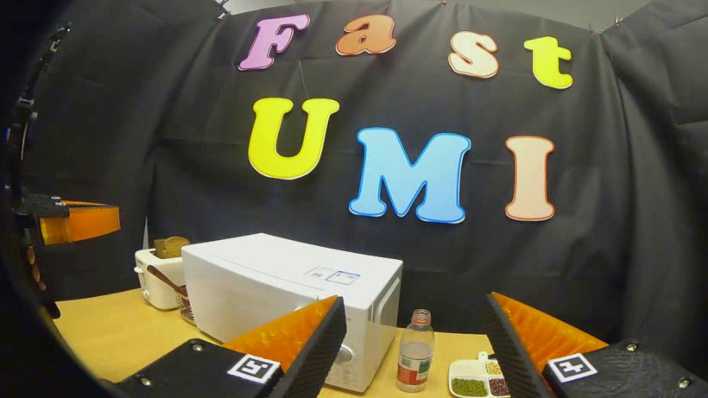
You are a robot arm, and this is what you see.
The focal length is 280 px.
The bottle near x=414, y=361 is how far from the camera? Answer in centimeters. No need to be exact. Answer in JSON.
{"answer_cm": 40}
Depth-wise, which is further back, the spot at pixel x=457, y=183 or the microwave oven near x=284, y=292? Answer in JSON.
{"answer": "spot at pixel x=457, y=183"}
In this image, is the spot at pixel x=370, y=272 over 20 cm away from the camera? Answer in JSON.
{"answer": true}
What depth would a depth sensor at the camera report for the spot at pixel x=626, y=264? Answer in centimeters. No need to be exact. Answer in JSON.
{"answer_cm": 50}
